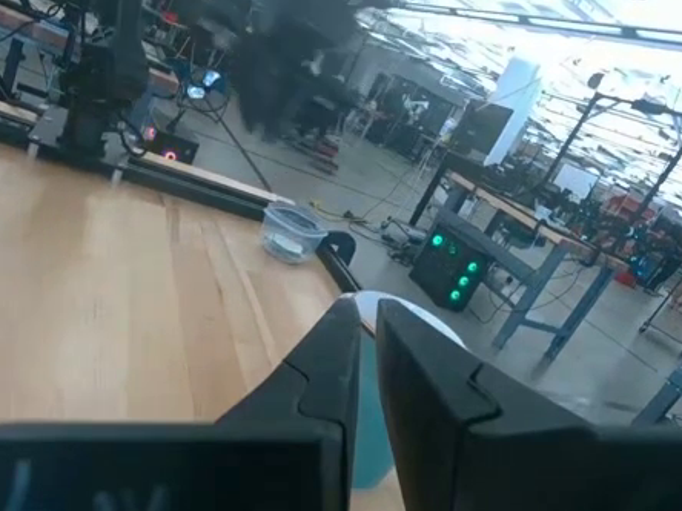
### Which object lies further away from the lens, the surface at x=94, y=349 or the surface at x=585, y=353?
surface at x=585, y=353

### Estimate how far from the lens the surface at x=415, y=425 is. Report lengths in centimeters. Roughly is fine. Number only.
8

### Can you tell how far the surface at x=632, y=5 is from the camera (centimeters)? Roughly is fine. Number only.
423

